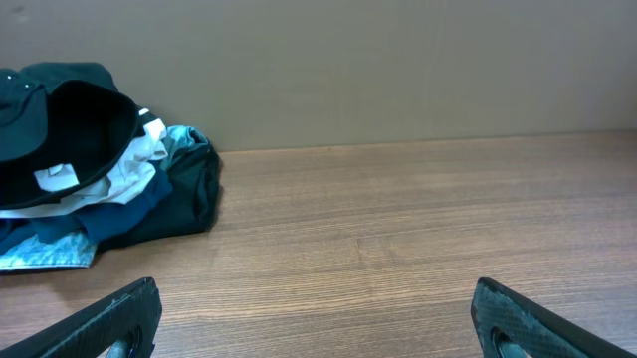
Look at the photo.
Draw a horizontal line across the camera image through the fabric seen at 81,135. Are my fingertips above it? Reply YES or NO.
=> NO.
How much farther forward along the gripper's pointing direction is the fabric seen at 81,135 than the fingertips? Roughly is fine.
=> The fabric seen at 81,135 is 25 centimeters ahead.
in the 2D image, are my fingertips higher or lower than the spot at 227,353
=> The fingertips are higher in the 2D image.
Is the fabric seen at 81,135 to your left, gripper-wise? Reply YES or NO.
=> YES
